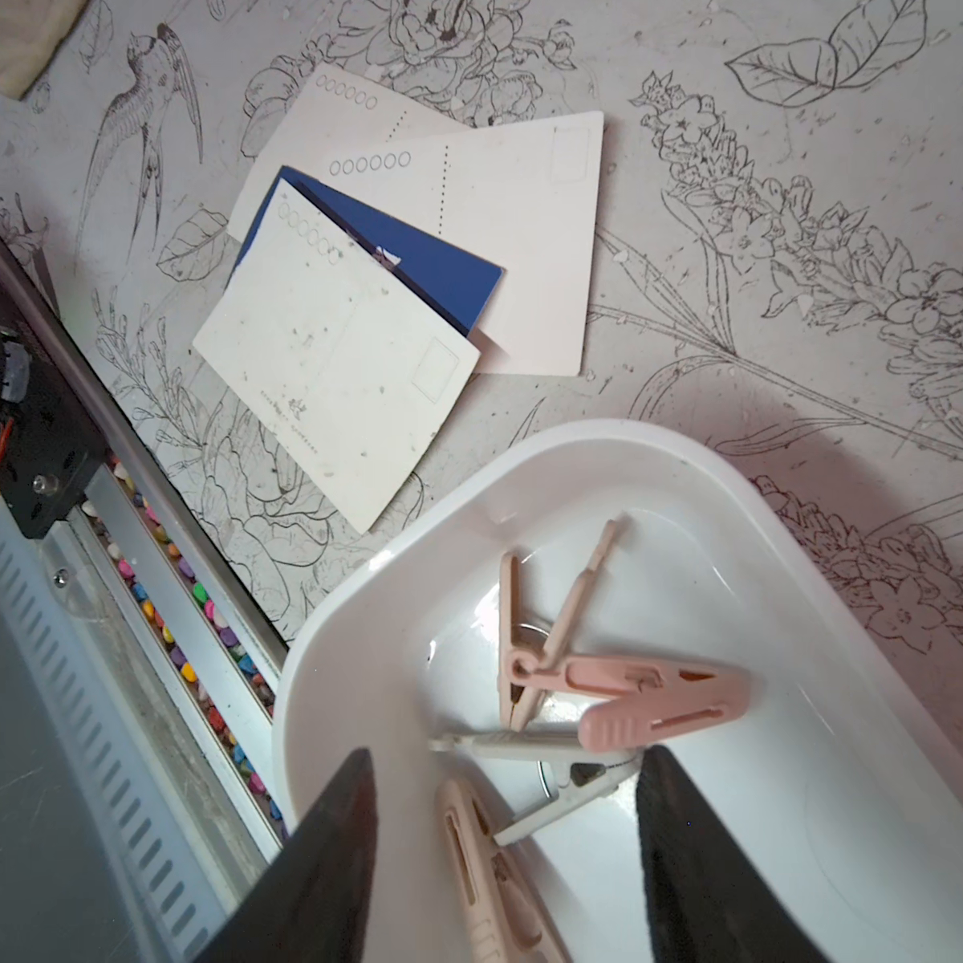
(1) How far are the pincers' tips from the pinkish clothespin at column 666, row 696? A rough figure will do.
Solution: 9 cm
(2) What is the distance that the fingertips are from the white tray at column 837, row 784? A rough figure will do.
Solution: 14 cm
